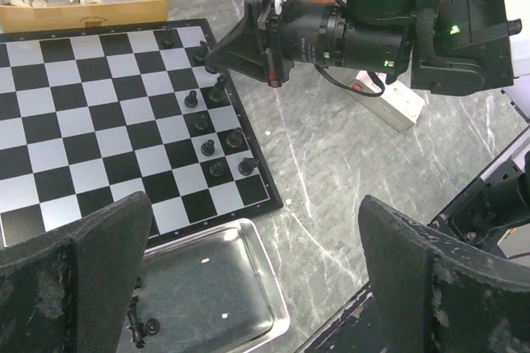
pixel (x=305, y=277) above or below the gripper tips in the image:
below
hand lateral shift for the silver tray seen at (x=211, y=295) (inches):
left: 2
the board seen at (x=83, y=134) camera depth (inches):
15
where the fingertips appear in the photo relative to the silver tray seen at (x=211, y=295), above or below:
above
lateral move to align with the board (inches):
left: 7
